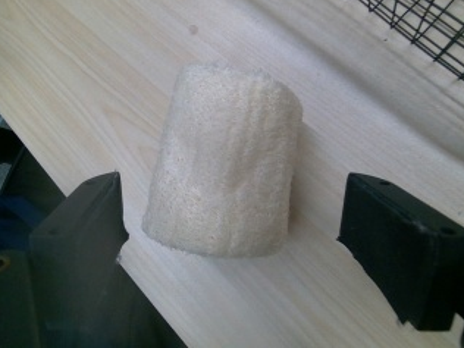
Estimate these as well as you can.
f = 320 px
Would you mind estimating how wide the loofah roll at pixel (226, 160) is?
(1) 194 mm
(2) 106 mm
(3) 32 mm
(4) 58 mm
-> 4
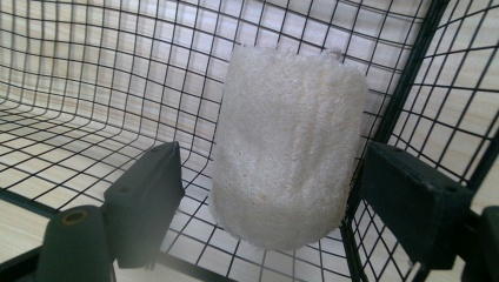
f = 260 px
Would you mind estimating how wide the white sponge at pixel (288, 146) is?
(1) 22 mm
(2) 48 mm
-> 2
